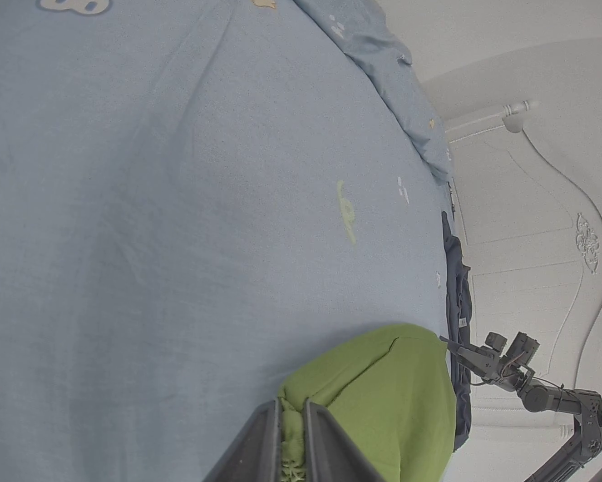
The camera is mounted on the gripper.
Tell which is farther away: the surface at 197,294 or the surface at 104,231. The surface at 197,294.
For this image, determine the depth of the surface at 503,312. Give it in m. 0.716 m.
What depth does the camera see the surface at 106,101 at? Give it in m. 0.071 m.
